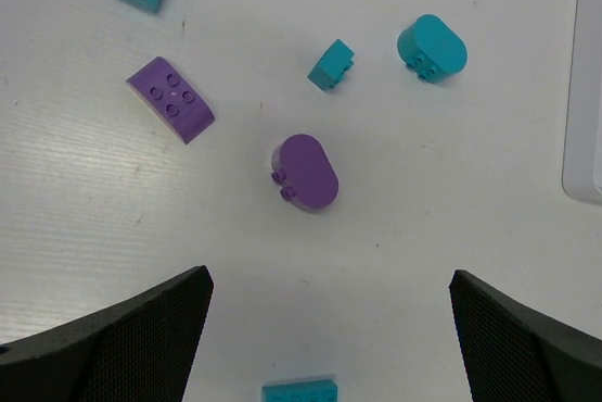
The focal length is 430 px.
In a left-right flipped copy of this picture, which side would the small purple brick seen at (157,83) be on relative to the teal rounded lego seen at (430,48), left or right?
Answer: right
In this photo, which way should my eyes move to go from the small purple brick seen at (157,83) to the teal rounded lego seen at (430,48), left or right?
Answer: right
